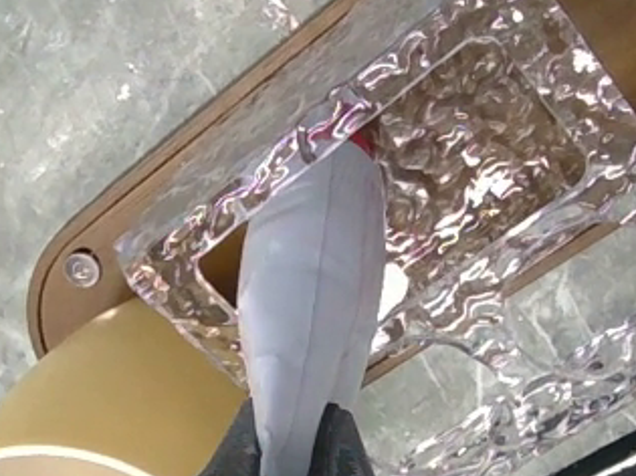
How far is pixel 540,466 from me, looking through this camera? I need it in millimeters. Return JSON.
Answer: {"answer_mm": 323}
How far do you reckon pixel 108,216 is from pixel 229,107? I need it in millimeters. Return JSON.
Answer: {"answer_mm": 51}
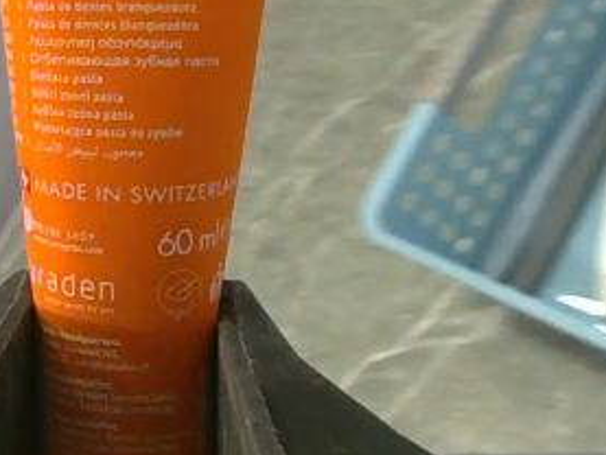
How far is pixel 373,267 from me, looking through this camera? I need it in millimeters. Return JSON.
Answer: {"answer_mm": 510}
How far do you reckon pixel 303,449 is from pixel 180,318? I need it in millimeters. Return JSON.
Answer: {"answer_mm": 38}
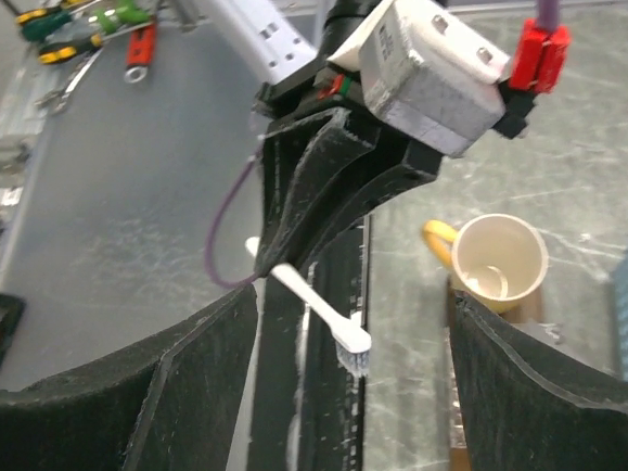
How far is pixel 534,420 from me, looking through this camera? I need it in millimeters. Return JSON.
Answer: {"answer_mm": 68}
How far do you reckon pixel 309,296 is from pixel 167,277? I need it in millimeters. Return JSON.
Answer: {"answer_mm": 400}
